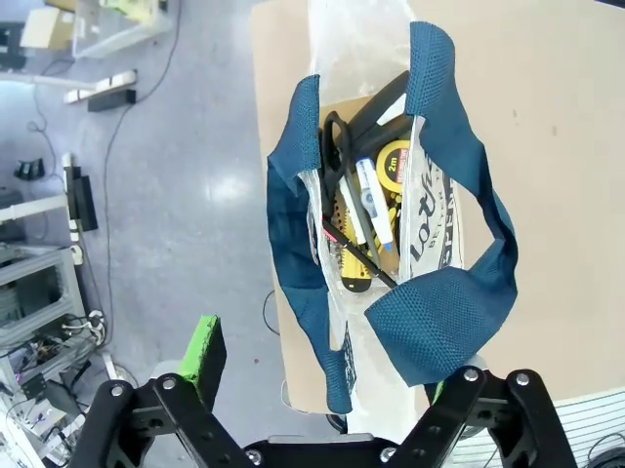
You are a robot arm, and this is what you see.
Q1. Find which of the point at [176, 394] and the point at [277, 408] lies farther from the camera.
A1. the point at [277, 408]

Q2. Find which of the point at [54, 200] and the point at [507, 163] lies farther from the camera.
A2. the point at [54, 200]

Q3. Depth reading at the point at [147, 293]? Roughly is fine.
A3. around 1.6m

